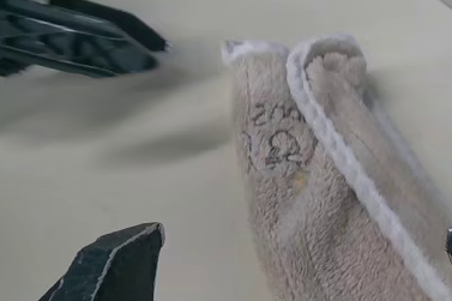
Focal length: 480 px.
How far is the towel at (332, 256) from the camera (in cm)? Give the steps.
Real size ≈ 8.7 cm
Edges: (267, 276), (451, 221)
Size in pixels = sqrt((451 - 267)^2 + (276 - 221)^2) = 192 px
Depth = focal length * real size / size in pixels = 480 * 8.7 / 192 = 21.8 cm
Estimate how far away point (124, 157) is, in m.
0.254
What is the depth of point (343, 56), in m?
0.274
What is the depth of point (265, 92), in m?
0.268
